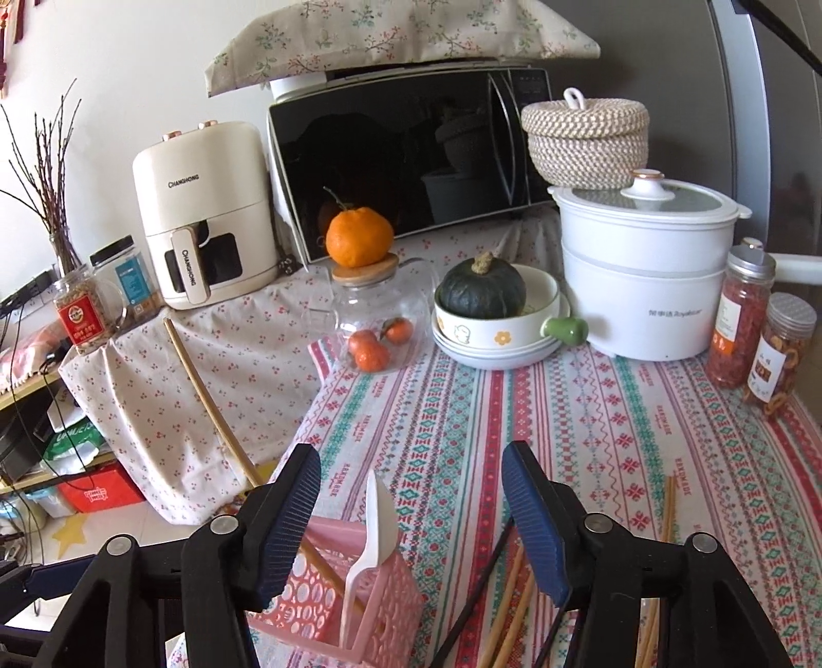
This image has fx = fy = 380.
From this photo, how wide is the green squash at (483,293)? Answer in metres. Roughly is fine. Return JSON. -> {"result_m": 0.10}
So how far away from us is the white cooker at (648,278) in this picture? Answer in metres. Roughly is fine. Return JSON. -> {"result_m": 0.33}
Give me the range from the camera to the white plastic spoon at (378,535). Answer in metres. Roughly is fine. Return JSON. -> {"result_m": 0.15}
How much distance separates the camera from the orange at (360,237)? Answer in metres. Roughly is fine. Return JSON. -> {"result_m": 0.43}
